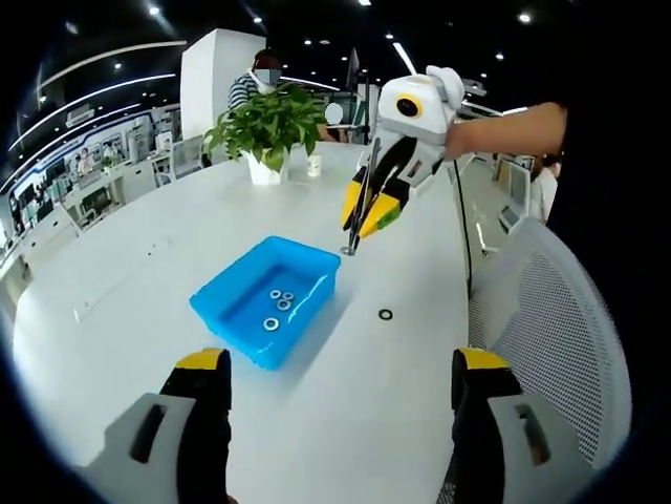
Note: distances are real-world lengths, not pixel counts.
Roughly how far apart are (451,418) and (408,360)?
0.289 feet

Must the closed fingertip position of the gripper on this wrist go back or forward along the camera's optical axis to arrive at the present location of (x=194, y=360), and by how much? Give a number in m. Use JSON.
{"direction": "back", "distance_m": 0.036}

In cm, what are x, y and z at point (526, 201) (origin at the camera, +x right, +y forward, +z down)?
(135.5, 114.2, -36.9)

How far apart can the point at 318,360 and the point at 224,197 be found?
57.5 cm

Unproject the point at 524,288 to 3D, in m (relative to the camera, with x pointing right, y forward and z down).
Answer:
(0.251, 0.219, 0.049)

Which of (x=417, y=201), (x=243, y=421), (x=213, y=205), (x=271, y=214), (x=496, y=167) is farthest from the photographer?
(x=496, y=167)

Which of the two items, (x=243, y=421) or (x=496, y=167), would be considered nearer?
(x=243, y=421)

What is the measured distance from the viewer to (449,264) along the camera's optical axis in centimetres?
37.9

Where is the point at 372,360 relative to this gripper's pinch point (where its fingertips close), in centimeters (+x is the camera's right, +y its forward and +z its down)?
(3.3, 10.8, 6.2)

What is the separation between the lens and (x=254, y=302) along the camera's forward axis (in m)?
0.280

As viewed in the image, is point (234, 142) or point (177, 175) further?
point (177, 175)

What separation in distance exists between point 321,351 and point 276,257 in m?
0.167

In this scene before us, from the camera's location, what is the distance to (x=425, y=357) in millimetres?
224

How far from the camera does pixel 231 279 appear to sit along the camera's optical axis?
10.40 inches

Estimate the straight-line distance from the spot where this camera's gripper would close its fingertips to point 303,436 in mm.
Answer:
120

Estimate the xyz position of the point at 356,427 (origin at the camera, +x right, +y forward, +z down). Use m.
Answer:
(0.016, 0.158, 0.164)

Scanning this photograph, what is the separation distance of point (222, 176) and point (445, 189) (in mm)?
909

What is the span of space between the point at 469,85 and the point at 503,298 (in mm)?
6177

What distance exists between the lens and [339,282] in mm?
328

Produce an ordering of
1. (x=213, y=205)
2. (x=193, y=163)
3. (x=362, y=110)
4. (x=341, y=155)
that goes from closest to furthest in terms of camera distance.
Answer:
(x=213, y=205)
(x=341, y=155)
(x=362, y=110)
(x=193, y=163)

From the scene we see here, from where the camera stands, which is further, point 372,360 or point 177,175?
point 177,175

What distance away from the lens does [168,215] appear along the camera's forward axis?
0.498 meters

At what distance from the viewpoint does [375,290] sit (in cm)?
31.7

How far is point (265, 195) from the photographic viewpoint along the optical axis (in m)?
0.607

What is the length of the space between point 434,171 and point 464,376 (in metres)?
0.203

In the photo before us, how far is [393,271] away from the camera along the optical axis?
356mm

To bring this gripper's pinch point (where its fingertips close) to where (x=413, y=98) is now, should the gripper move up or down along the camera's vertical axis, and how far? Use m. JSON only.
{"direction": "up", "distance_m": 0.200}
